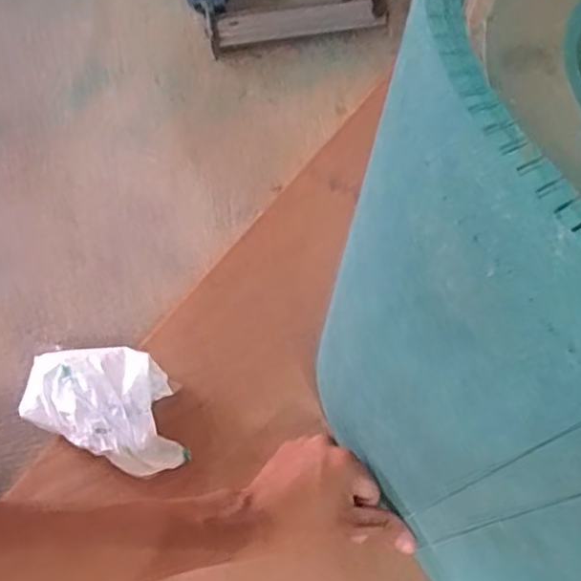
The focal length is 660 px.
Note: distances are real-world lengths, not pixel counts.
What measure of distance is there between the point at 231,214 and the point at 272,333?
0.146 m

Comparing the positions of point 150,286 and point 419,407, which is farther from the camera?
point 150,286

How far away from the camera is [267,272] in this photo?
0.640 meters

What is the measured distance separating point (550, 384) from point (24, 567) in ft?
0.970

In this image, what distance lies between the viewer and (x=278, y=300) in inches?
24.81

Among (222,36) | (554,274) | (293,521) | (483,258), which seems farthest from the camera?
(222,36)

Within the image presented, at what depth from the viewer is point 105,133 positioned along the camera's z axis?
73.1cm

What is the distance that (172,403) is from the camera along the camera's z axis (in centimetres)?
58.2

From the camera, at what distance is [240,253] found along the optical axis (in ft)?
2.129

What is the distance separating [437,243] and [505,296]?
39 millimetres

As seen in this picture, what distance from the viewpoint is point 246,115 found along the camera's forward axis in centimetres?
74.7

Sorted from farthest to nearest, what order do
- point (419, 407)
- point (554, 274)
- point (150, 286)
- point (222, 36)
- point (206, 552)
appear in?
point (222, 36) → point (150, 286) → point (206, 552) → point (419, 407) → point (554, 274)

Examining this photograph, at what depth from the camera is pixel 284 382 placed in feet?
1.946

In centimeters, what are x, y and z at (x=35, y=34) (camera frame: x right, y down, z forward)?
(-30.3, -30.3, 79.2)

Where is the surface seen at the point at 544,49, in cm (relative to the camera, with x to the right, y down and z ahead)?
(9.8, -9.3, 27.1)

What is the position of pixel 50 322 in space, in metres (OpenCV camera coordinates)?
(-0.233, 0.031, 0.629)

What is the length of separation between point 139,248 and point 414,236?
0.426 meters

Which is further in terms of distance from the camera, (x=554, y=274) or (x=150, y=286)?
(x=150, y=286)

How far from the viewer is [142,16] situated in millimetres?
783

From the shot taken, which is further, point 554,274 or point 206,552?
point 206,552

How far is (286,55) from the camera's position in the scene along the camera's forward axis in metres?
0.773

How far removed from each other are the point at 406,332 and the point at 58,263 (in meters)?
0.429

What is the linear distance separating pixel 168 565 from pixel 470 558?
0.196 metres
